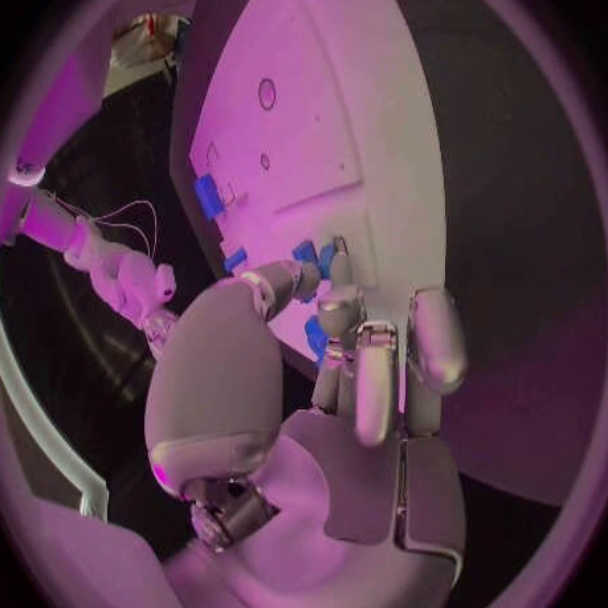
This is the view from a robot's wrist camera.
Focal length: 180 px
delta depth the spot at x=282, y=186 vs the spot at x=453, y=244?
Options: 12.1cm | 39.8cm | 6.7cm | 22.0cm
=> 6.7cm
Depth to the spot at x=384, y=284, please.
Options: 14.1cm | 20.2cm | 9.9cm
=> 14.1cm
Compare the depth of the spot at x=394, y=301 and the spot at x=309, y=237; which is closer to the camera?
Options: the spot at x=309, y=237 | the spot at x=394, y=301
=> the spot at x=394, y=301
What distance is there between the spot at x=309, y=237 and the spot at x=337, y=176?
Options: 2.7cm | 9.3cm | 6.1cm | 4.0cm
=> 6.1cm
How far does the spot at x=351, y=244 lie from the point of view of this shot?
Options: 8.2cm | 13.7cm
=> 13.7cm
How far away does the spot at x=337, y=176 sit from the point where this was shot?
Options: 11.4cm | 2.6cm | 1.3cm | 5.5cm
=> 11.4cm
